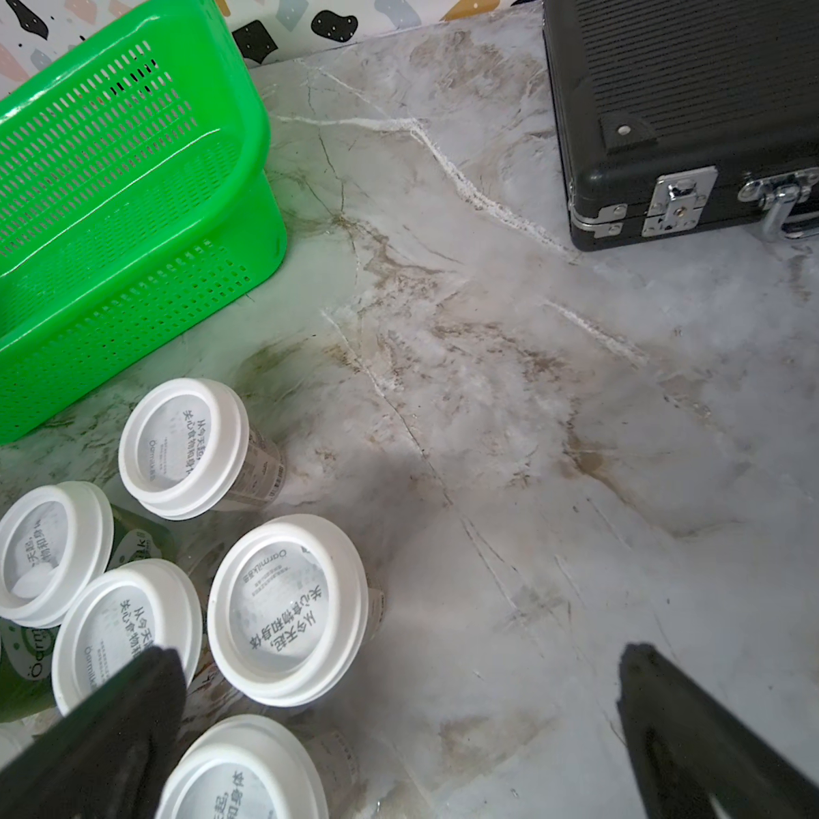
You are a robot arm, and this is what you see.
Question: Which half of the photo would a careless crop have to discard to lose the chrome latch near [680, 194], left or right?
Answer: right

Question: Seen from the camera, to align the gripper with the chrome latch near [680, 194], should I move the chrome latch near [680, 194] right or left?
Answer: left

